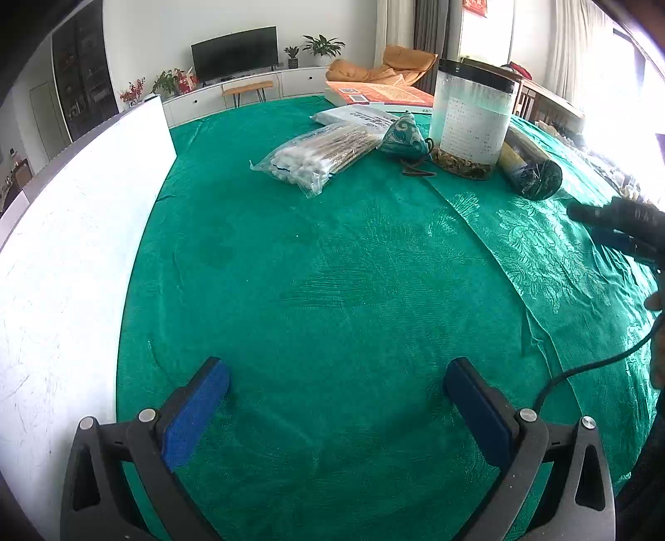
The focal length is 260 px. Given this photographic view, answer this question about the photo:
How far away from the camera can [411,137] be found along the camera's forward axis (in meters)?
0.21

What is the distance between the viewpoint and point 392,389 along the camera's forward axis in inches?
4.26

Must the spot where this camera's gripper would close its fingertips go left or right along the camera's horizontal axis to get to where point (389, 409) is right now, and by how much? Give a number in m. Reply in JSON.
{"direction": "right", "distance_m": 0.024}

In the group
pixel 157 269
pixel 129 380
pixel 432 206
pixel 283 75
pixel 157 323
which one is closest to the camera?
pixel 129 380

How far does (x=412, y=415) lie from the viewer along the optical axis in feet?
0.33

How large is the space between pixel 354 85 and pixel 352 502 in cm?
58.0

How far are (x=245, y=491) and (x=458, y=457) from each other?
0.313ft

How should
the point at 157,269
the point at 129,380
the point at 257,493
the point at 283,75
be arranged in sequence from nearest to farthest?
the point at 257,493, the point at 129,380, the point at 157,269, the point at 283,75

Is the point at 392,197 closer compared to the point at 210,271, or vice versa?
the point at 210,271

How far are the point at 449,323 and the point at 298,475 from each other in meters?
0.11

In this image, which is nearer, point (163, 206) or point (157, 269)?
point (157, 269)

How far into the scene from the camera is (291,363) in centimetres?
11.6

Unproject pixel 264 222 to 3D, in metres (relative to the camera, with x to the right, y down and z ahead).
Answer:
(-0.051, -0.046, 0.175)

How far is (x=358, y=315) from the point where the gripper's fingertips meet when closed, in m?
0.02

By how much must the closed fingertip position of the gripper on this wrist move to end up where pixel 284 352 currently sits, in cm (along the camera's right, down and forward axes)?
(-2.5, -0.3, -1.1)

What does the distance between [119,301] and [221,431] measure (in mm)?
117

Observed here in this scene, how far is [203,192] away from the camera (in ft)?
0.68

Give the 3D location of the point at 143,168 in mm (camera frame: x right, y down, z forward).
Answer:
(-192, -118, 181)

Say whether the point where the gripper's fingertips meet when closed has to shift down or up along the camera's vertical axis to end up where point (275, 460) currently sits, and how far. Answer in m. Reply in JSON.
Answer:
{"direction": "down", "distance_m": 0.039}

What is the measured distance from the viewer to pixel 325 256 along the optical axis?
0.15m

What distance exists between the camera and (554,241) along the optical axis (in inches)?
6.67

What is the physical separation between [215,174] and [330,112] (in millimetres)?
177

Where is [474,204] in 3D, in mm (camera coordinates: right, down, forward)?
(121, -72, 193)

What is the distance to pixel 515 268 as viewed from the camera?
0.493ft

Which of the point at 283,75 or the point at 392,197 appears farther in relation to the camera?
the point at 283,75

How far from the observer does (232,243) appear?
0.16 metres

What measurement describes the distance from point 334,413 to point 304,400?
0.049ft
